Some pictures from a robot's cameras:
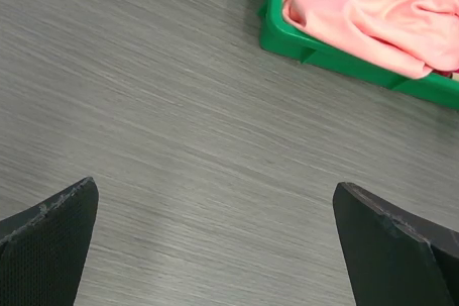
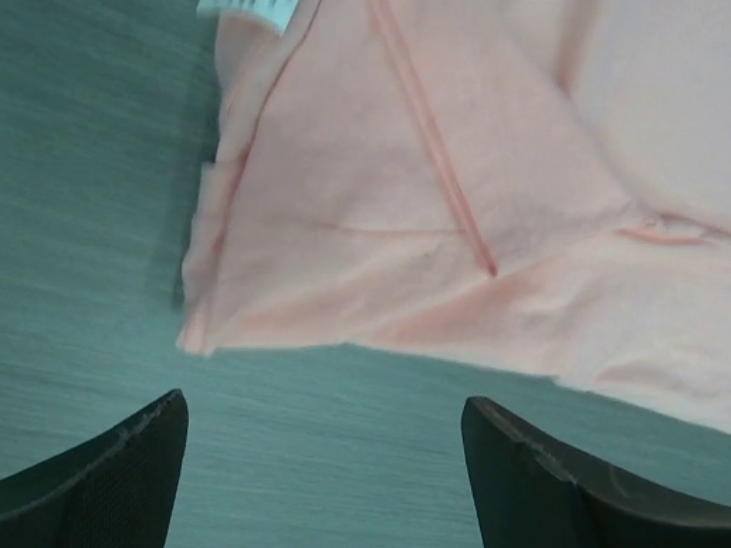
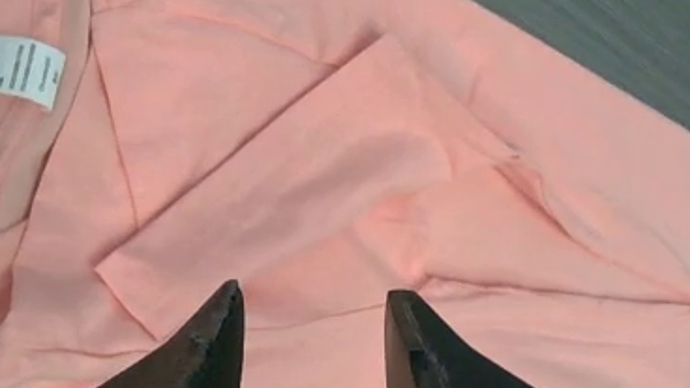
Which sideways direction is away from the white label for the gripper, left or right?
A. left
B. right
B. right
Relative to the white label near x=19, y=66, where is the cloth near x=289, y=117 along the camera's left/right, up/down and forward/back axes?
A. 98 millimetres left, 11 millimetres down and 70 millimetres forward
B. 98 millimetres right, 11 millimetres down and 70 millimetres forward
B. 98 millimetres right, 11 millimetres down and 70 millimetres forward
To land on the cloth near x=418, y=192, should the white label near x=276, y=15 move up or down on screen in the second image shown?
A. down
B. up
A. down
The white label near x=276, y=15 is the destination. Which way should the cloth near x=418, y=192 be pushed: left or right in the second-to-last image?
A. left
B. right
A. left
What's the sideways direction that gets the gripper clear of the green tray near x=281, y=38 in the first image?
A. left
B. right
A. left
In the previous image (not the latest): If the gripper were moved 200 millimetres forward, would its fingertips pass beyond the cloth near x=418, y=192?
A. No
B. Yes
B. Yes
